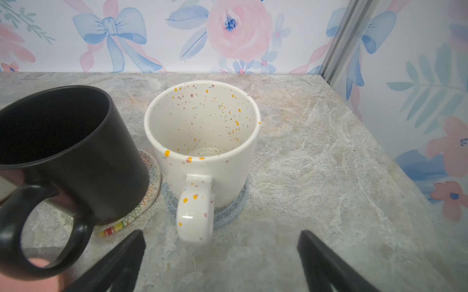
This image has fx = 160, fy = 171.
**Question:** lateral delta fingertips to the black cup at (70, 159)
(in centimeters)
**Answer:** Roughly 9.9 cm left for the black cup at (70, 159).

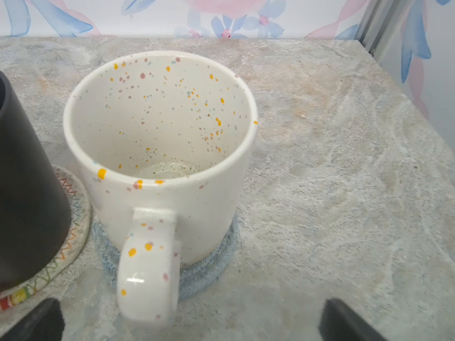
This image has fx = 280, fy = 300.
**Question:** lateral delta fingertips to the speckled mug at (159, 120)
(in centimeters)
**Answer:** Roughly 2.5 cm left for the speckled mug at (159, 120).

